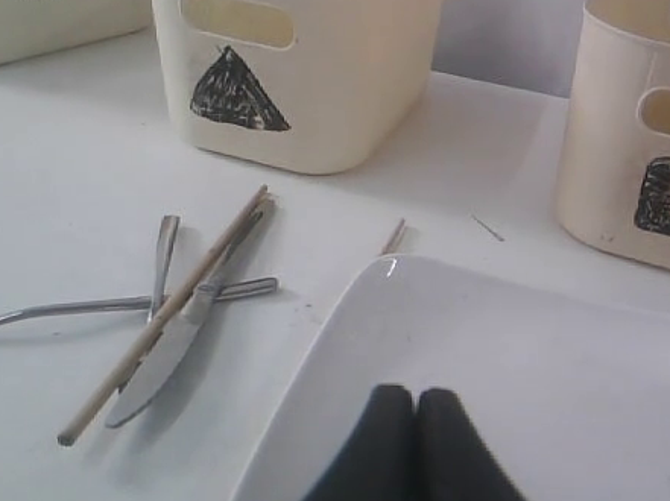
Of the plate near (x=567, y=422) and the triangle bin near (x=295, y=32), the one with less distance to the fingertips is the plate.
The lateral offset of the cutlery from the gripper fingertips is 12.4 centimeters left.
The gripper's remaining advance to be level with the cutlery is 24.3 centimeters.
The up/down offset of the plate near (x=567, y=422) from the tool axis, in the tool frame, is 13.6 centimeters down.
